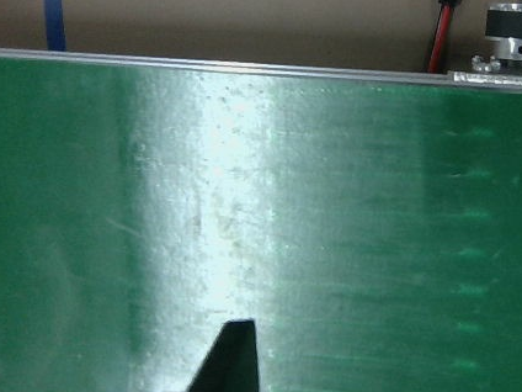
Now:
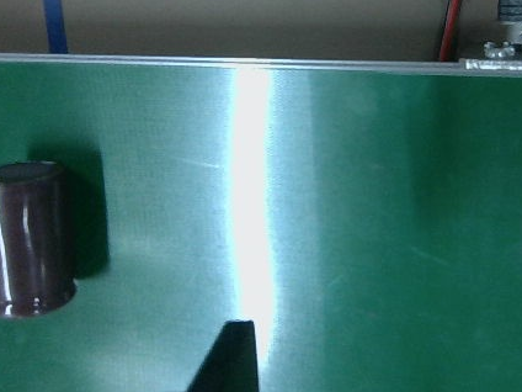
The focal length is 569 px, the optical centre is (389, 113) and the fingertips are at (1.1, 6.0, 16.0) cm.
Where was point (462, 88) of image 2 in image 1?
[450, 99]
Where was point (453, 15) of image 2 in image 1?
[443, 29]
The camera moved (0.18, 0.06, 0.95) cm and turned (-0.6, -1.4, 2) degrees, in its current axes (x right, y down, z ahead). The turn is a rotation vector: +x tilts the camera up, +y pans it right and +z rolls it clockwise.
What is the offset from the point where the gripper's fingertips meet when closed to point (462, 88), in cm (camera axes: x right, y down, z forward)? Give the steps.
In image 1: (450, 99)
Lens distortion: small
With the camera's turn undone = (450, 99) rotated by (0.6, 1.4, -2) degrees = (463, 91)
Parallax in y = 91 - 88 = 3 px, too small to triangulate
Depth ≈ 19.1 cm
Right of the camera = (x - centre x) * depth / focal length = (462 - 389) * 19.1 / 569 = 2.5 cm
Down from the camera = (y - centre y) * depth / focal length = (88 - 113) * 19.1 / 569 = -0.8 cm
From the fingertips = (right, down, depth) - fingertips = (2.5, -0.8, 19.1) - (1.1, 6.0, 16.0) = (1.4, -6.8, 3.1) cm
Between the fingers? no
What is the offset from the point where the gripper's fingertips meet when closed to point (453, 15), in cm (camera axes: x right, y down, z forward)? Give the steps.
In image 1: (443, 29)
Lens distortion: small
With the camera's turn undone = (443, 29) rotated by (0.6, 1.4, -2) degrees = (454, 21)
Parallax in y = 21 - 15 = 6 px, too small to triangulate
Depth ≈ 24.6 cm
Right of the camera = (x - centre x) * depth / focal length = (453 - 389) * 24.6 / 569 = 2.8 cm
Down from the camera = (y - centre y) * depth / focal length = (15 - 113) * 24.6 / 569 = -4.2 cm
From the fingertips = (right, down, depth) - fingertips = (2.8, -4.2, 24.6) - (1.1, 6.0, 16.0) = (1.7, -10.2, 8.6) cm
Between the fingers? no
